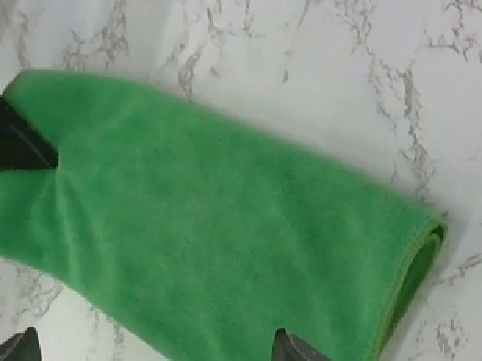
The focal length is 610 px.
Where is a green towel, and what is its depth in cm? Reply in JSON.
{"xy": [215, 236], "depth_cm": 37.2}
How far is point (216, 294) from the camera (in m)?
0.37
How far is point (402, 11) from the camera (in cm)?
34.3
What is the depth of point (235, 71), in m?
0.40
